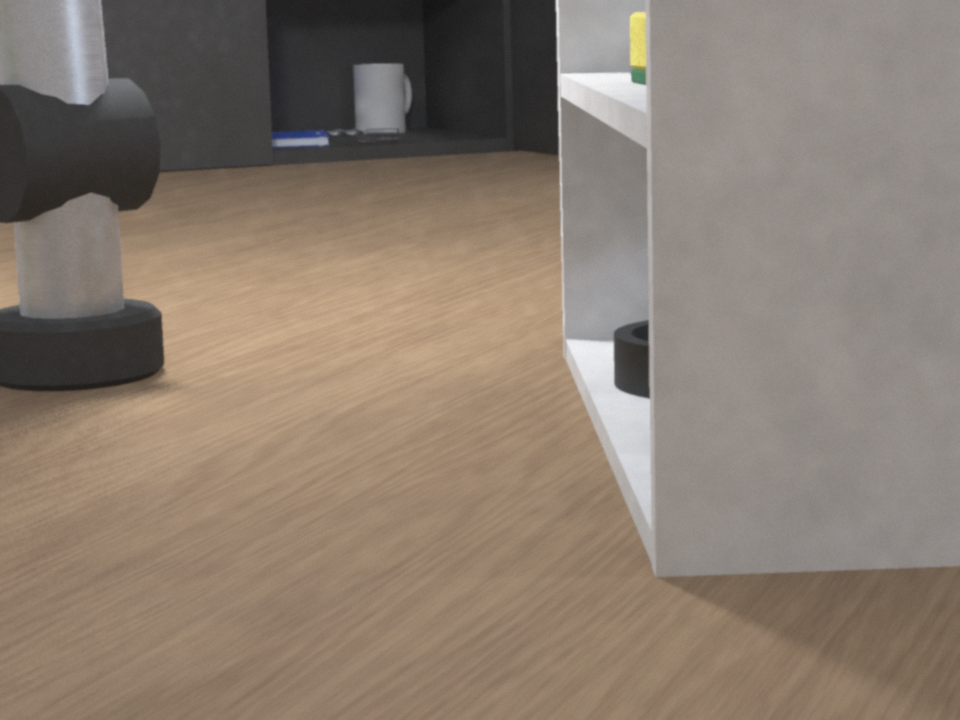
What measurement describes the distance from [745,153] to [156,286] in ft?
2.58

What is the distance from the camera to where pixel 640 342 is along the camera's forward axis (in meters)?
0.85

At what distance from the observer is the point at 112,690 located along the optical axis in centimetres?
52.9

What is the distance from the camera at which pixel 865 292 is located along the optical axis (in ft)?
1.98

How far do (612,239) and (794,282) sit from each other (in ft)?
1.28

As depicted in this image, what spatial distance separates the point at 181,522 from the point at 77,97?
12.90 inches

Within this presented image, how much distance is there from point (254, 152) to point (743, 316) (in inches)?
69.18

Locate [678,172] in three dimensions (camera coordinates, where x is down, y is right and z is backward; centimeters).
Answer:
(-5.9, 6.3, -59.5)

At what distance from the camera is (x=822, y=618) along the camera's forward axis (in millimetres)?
573

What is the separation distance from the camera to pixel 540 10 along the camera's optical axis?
234.4 cm

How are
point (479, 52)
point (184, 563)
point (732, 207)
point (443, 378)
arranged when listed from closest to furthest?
point (732, 207), point (184, 563), point (443, 378), point (479, 52)

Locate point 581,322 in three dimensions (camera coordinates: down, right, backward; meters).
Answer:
(-0.020, 0.054, -0.998)

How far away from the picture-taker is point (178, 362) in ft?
3.37

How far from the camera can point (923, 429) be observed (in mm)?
613

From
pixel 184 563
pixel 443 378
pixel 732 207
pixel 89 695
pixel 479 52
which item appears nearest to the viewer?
pixel 89 695

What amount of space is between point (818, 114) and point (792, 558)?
145 mm

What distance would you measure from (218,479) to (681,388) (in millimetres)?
236

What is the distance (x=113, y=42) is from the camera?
7.291 ft

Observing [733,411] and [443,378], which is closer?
[733,411]

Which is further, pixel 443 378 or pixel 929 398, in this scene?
pixel 443 378

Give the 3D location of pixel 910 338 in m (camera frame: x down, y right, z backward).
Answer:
(-0.007, 0.139, -0.607)

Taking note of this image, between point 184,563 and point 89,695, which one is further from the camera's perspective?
point 184,563

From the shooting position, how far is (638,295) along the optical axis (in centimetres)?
99.6
